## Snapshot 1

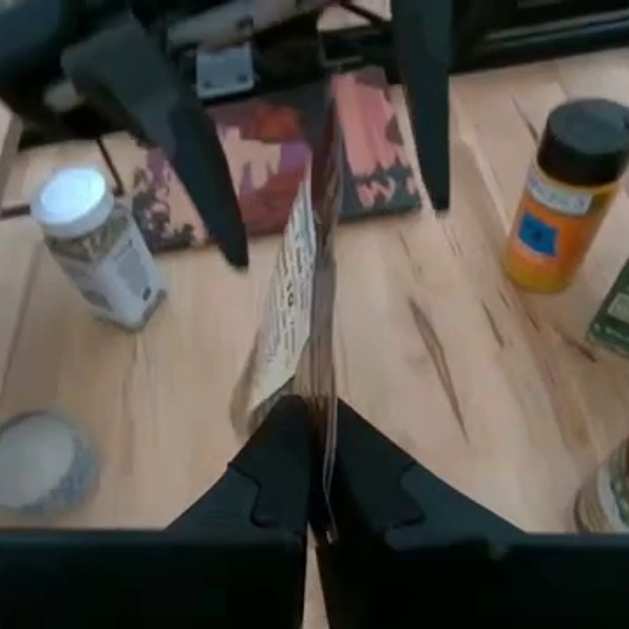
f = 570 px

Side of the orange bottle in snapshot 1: right.
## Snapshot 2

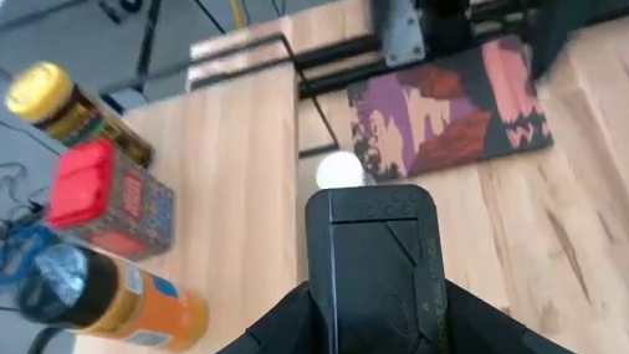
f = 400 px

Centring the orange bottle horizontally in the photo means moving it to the right.
